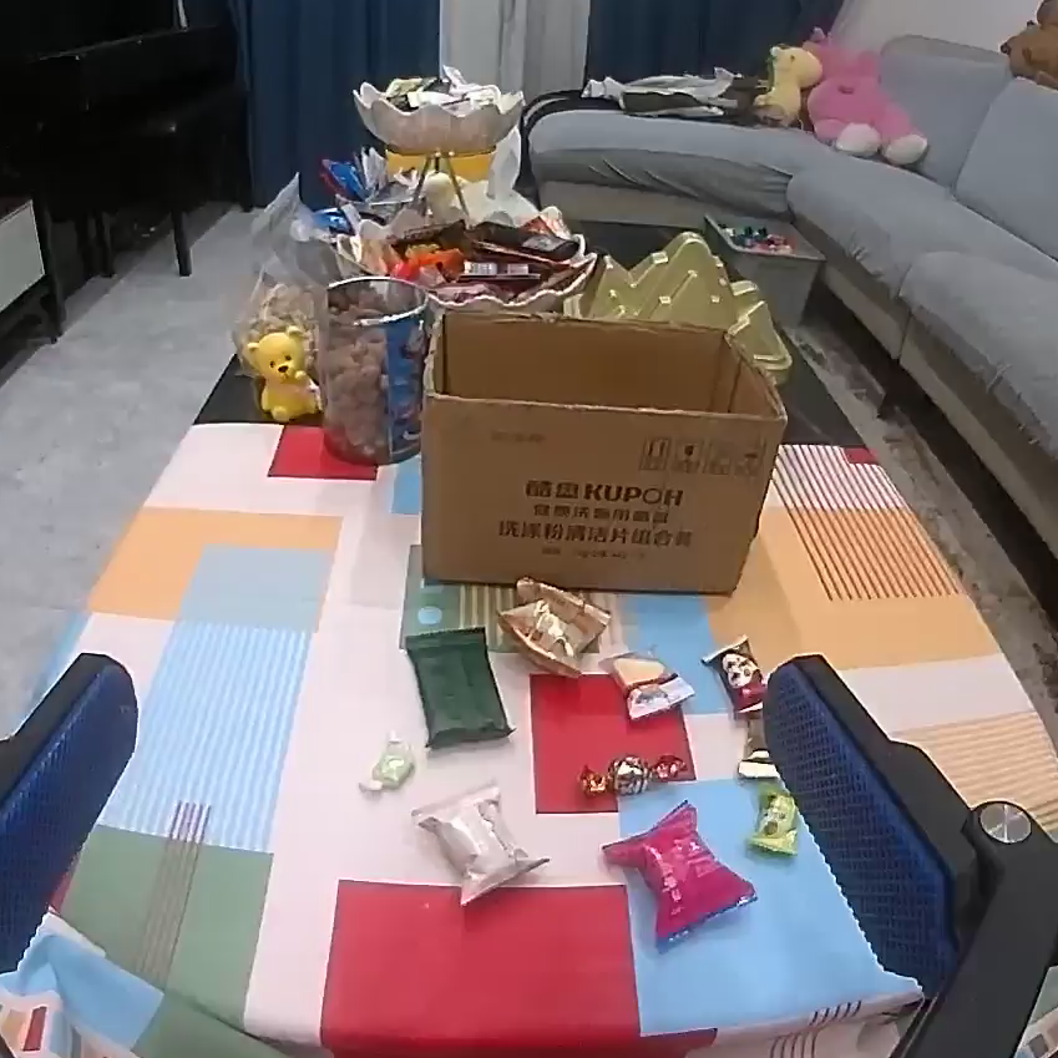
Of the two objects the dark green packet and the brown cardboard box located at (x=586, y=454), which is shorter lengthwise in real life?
The dark green packet
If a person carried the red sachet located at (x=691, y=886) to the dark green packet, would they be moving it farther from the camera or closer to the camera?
Farther
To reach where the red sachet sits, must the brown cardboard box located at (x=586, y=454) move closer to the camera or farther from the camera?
Closer
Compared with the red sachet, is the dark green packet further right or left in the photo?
Left
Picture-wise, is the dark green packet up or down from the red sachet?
Up
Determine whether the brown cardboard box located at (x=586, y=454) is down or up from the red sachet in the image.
Up
